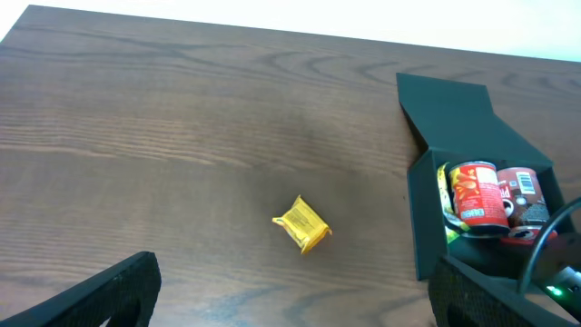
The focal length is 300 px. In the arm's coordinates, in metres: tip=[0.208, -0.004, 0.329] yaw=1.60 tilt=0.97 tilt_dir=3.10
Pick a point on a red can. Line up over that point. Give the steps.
Red can: at (478, 204)
Where the gripper would land: (265, 313)
Error right in the image ≈ 0.298 m
Error up in the image ≈ 0.139 m
Image right, in the arm's axes = (cos(yaw), sin(yaw)) = (cos(1.60), sin(1.60)) = (-0.029, 1.000)
Image up, in the arm's axes = (-sin(yaw), cos(yaw)) = (-1.000, -0.029)
Move = error right * image right + error up * image up = 0.298 * (-0.029, 1.000) + 0.139 * (-1.000, -0.029) = (-0.148, 0.294) m
Target = tip + move = (0.208, -0.004) + (-0.148, 0.294) = (0.060, 0.290) m
Length of the move = sqrt((-0.148)^2 + 0.294^2) = 0.329 m
Lined up already (within 0.02 m)? 0.329 >= 0.02, so no
